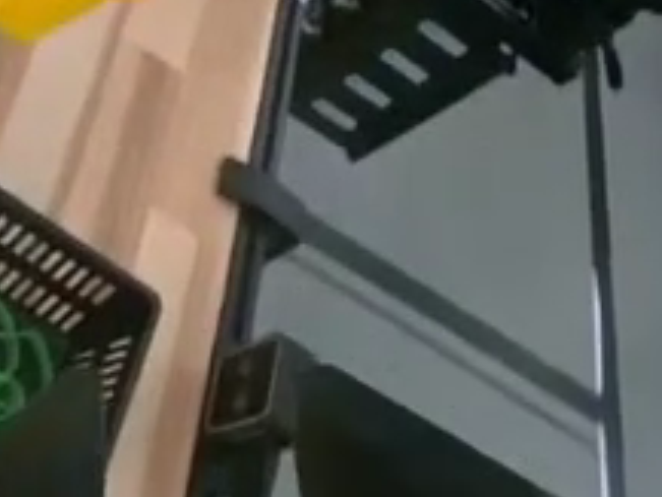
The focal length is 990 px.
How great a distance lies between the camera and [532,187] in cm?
249.7

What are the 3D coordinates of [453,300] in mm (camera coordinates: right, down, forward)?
(233, 105, 2110)

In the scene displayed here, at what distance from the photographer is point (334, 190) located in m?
2.00

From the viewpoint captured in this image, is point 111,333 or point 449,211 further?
point 449,211

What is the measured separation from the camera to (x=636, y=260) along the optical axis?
8.753 ft

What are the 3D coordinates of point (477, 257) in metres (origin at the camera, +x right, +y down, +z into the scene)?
(0.297, 0.019, 2.232)

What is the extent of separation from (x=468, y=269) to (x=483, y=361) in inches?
8.13

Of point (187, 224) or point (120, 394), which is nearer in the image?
point (120, 394)

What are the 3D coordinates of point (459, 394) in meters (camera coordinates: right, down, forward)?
(0.231, 0.281, 1.997)

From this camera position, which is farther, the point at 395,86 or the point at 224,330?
the point at 395,86

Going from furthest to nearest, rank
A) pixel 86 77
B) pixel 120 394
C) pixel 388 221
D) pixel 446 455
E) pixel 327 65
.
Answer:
pixel 388 221 > pixel 327 65 > pixel 86 77 > pixel 120 394 > pixel 446 455

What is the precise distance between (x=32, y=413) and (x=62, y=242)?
12.89 inches

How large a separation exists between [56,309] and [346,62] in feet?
1.61

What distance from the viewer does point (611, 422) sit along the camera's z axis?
2312 millimetres

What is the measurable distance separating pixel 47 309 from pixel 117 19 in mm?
202

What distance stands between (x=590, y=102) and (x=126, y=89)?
2479mm

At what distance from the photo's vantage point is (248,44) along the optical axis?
2.059 feet

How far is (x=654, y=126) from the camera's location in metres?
3.06

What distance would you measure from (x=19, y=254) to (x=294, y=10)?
331 millimetres

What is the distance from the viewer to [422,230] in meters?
2.14

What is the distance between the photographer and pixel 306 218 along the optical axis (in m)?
0.59

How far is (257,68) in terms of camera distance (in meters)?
0.62

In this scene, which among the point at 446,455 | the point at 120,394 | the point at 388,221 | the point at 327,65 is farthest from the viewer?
the point at 388,221
